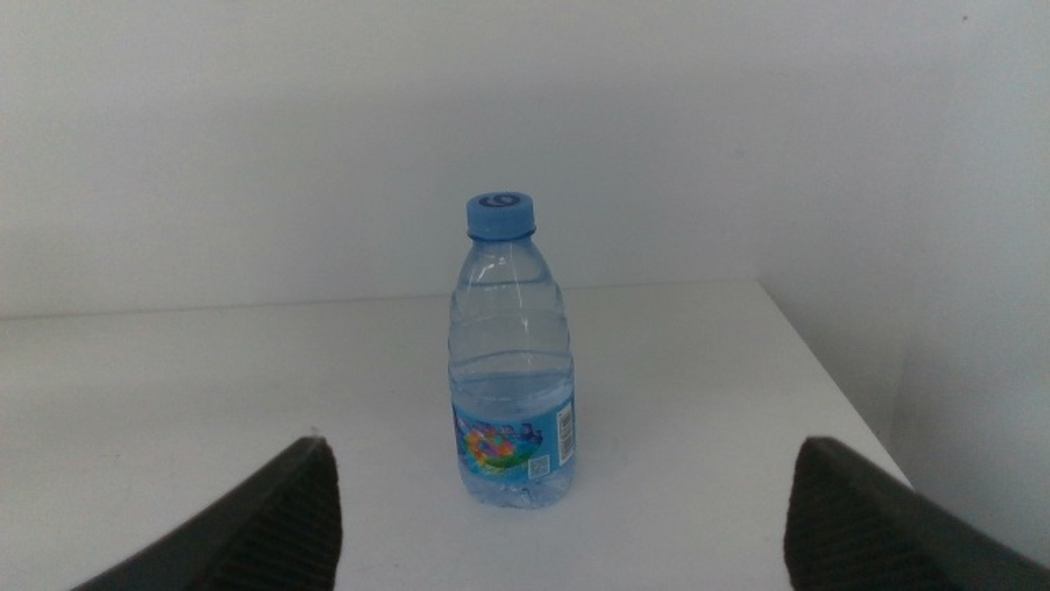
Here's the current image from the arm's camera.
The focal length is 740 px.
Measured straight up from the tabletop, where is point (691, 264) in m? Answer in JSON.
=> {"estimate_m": 0.023}
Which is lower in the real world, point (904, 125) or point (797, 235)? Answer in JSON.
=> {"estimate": "point (797, 235)"}
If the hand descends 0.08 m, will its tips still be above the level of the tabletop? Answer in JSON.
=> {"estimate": true}
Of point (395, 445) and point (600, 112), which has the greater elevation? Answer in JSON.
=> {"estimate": "point (600, 112)"}
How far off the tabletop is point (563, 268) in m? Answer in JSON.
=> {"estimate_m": 0.022}
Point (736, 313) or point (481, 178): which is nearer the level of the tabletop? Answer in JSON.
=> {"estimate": "point (736, 313)"}
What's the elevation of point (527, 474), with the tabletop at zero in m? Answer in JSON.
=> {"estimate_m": 0.030}
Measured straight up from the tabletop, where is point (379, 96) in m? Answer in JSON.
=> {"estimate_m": 0.175}
